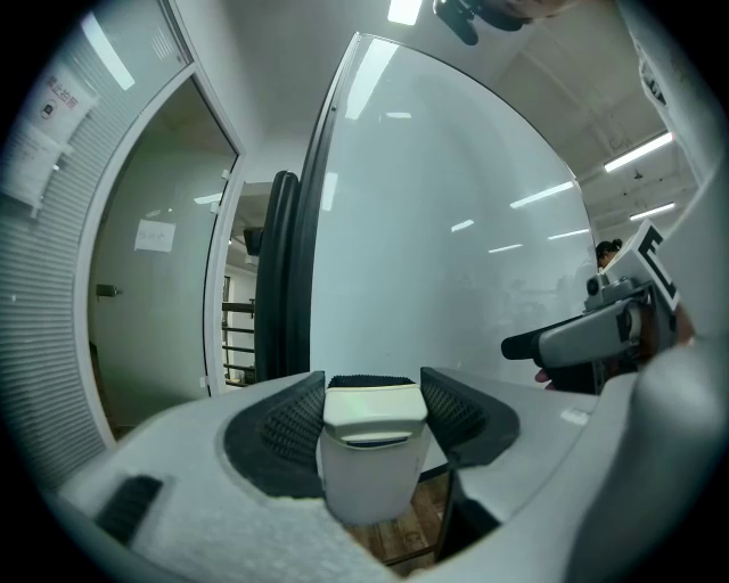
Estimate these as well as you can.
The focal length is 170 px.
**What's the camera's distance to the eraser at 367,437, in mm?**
That's 63 mm.

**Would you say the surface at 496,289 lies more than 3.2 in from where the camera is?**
yes

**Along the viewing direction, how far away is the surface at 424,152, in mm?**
Close to 161 mm.

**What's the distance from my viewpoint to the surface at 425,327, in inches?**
The surface at 425,327 sits about 5.8 in away.

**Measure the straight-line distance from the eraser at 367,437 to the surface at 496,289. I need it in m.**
About 0.200 m.

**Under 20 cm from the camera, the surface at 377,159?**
yes

